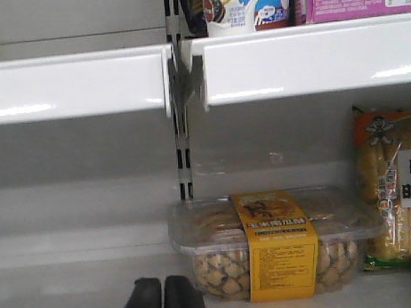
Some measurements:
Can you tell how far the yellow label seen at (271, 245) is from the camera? 0.471 meters.
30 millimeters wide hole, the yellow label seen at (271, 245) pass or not No.
